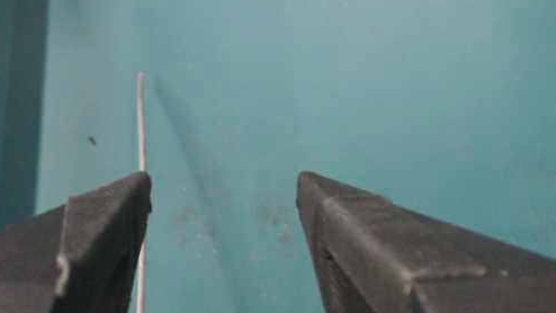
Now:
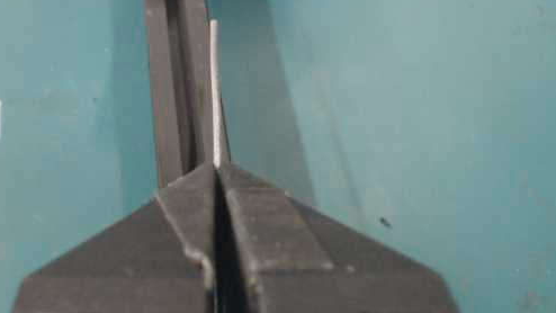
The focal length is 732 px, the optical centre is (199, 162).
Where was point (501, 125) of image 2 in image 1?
[217, 58]
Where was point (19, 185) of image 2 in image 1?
out of view
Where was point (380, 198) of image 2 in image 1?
[95, 119]
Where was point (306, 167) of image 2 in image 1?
[42, 87]
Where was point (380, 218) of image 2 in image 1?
[90, 137]
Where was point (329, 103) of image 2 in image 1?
[77, 28]
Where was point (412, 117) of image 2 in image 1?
[144, 46]
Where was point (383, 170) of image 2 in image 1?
[104, 94]
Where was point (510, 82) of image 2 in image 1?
[239, 18]
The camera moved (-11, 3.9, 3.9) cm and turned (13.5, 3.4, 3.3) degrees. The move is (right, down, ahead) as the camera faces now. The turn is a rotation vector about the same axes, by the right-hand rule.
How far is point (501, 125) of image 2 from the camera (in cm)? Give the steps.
Match in image 1: (217, 58)
Lens distortion: small
Corrected for the turn = (217, 58) rotated by (-13.5, -3.4, -3.3) degrees = (172, 232)
Parallax in x = 172 - 501 = -329 px
Pixels from centre = 172 - 199 = -27 px
Depth = (focal length × move right - pixels from centre × move ahead) / parallax = (732 × (-11) - (-27) × 3.9) / (-329) = (-8052 - (-105.3)) / (-329) = -7946.7 / (-329) = 24.2 cm
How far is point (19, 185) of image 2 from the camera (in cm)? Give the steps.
Match in image 1: out of view, so can't triangulate
Depth by eye ≈ 23.1 cm
